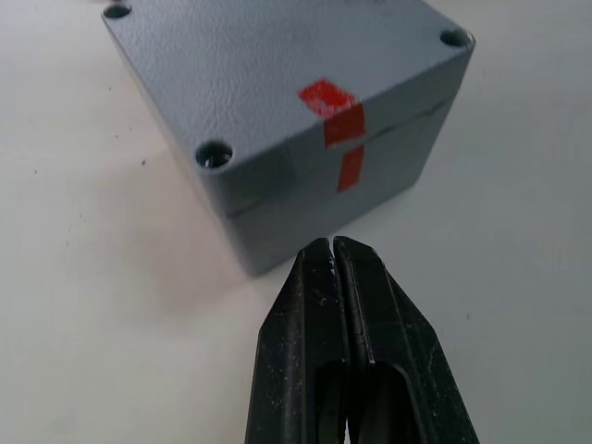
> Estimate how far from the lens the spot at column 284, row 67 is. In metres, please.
roughly 0.086 metres
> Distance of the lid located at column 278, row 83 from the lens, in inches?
roughly 3.3 inches
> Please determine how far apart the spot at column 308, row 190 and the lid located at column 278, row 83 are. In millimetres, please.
roughly 27 millimetres
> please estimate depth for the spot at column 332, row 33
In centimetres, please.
roughly 9.2 centimetres
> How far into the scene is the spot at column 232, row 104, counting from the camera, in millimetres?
roughly 80 millimetres
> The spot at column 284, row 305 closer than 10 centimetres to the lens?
yes
